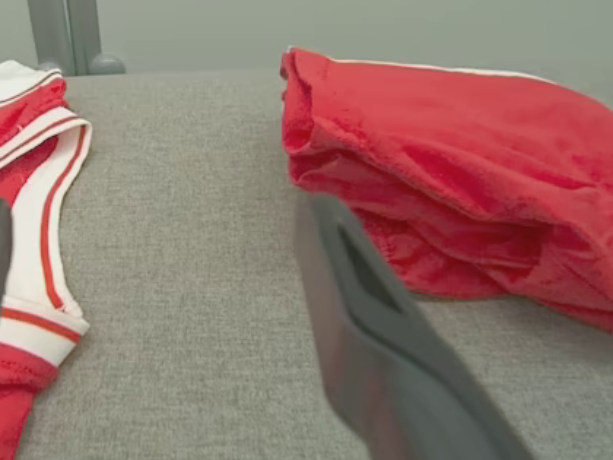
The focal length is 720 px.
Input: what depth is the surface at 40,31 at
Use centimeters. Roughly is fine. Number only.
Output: 70
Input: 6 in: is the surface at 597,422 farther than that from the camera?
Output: Yep
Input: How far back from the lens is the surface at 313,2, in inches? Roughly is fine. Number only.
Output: 29
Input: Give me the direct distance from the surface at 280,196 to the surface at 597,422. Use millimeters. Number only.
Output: 146
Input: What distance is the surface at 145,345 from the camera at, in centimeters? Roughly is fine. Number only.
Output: 25
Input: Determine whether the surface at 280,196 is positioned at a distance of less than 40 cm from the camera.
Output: Yep
